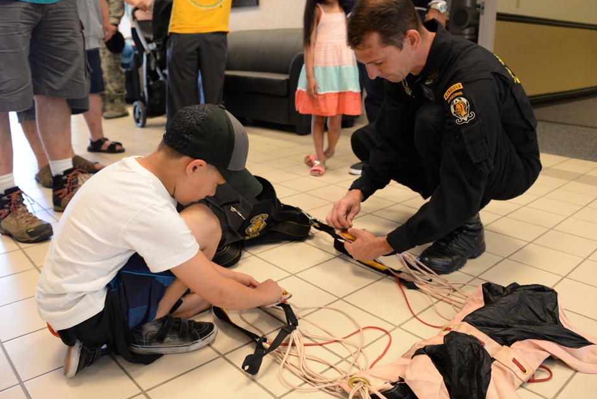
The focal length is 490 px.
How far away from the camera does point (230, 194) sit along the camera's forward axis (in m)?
1.84

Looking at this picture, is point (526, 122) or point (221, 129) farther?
point (526, 122)

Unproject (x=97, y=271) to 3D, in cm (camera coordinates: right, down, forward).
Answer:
(-45, 16, 108)

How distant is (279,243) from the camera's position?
192 cm

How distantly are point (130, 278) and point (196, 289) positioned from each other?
166mm

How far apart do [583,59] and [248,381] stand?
11.8 feet

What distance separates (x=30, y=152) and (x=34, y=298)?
2.32m

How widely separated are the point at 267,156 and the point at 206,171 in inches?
87.1

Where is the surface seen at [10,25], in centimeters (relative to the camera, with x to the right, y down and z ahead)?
(-106, -64, 179)

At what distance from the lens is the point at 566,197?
2.40 meters

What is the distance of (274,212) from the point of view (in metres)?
1.89

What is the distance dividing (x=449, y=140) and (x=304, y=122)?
99.1 inches

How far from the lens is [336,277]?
1.65m

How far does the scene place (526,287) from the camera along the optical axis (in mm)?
1343

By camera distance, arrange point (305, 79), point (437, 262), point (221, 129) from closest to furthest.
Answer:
point (221, 129) < point (437, 262) < point (305, 79)

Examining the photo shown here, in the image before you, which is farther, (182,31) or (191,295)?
(182,31)

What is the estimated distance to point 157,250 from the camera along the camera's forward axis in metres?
1.02

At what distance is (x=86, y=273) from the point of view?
1.06 m

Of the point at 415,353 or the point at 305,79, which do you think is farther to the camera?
the point at 305,79

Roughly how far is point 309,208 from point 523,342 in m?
1.23

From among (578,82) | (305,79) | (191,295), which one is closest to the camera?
(191,295)

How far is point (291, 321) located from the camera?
4.32 feet

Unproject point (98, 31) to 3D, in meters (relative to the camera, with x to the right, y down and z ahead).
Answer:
(-1.17, -0.98, 2.85)
